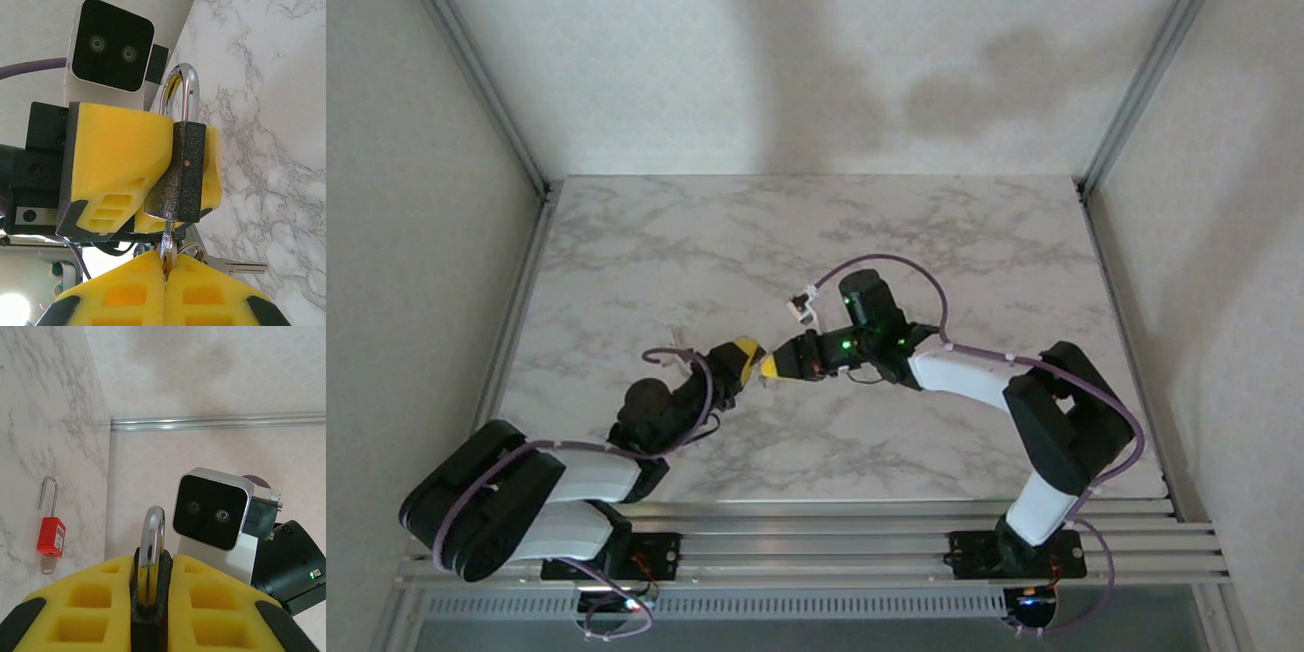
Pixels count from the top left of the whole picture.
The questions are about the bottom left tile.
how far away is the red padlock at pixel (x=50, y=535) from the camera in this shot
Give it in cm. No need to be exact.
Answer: 34 cm
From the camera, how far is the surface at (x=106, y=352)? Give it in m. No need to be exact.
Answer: 0.63 m
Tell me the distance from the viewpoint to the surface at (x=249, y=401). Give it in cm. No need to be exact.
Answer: 83 cm
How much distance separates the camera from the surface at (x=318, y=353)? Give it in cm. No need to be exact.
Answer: 65 cm
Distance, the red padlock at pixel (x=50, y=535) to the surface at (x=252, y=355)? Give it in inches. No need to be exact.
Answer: 24 in
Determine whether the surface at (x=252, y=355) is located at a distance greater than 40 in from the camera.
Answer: no
